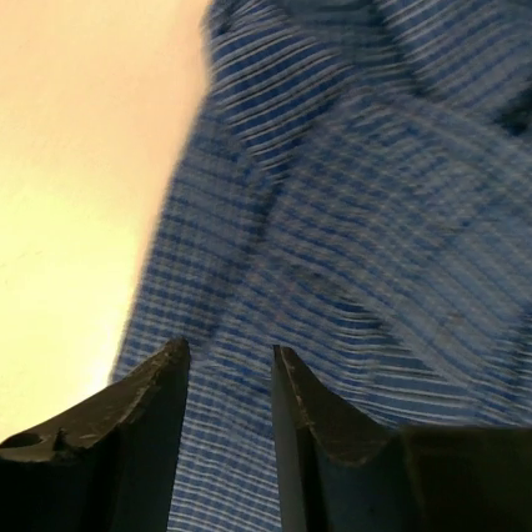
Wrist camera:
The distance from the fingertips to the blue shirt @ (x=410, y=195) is 123 mm.
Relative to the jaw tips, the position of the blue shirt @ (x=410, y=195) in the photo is higher.
